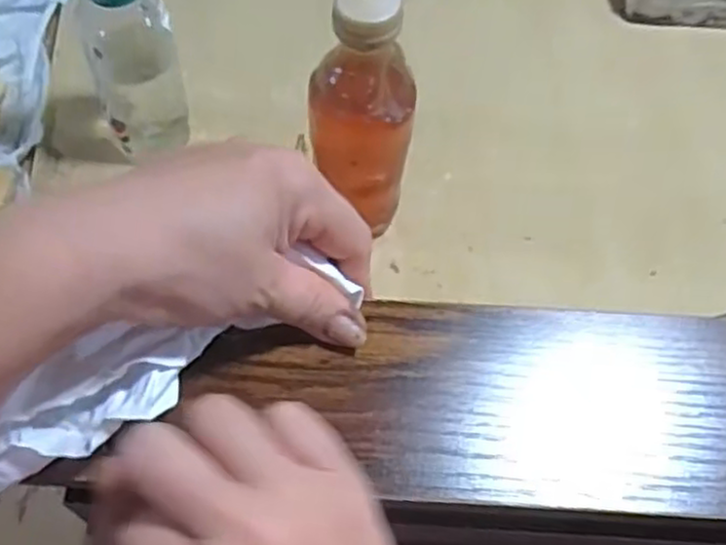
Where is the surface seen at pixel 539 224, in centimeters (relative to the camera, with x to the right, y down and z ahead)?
(14.2, -3.4, 62.3)

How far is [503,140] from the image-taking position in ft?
2.204

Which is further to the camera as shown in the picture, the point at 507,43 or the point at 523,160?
the point at 507,43

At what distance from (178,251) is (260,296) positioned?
0.121 ft

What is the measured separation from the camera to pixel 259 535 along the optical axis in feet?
0.664

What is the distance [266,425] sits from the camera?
231mm

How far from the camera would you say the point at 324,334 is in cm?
29.4

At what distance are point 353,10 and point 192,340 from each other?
0.807 ft

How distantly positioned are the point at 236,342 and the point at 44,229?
0.092 m

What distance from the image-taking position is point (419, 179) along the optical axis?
0.641m

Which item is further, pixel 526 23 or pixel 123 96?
pixel 526 23

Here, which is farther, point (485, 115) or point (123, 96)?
point (485, 115)

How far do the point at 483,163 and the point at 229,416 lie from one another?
1.543ft

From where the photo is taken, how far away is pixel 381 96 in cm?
48.2

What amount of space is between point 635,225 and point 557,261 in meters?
0.076

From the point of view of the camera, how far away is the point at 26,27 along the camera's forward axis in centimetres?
70.4

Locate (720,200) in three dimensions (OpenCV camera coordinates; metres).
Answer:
(0.292, -0.054, 0.643)

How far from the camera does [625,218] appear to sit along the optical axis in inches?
24.74

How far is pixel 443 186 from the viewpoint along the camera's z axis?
640mm

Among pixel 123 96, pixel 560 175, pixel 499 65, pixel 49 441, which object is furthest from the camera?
pixel 499 65

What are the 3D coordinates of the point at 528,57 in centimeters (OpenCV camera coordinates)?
(14.9, -19.2, 72.4)

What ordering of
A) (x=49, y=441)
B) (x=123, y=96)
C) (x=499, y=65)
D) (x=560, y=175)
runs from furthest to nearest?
(x=499, y=65), (x=560, y=175), (x=123, y=96), (x=49, y=441)

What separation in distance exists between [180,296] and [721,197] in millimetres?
541
